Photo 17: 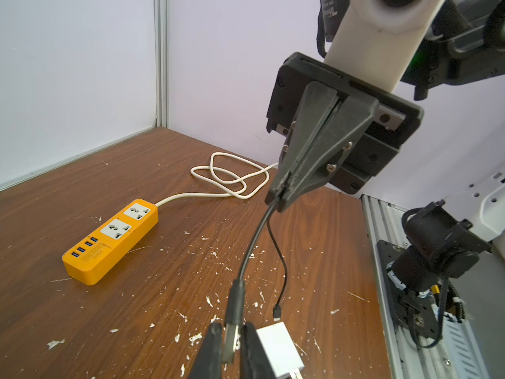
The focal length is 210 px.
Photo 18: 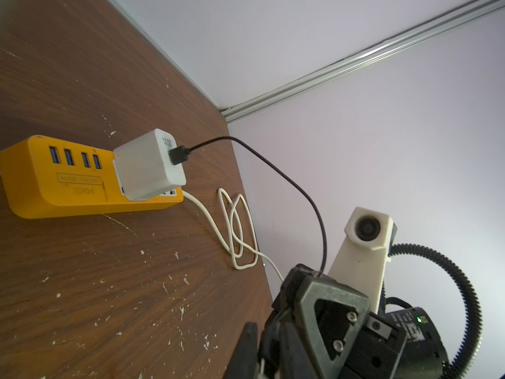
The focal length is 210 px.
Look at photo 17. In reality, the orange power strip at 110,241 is 57 mm wide.
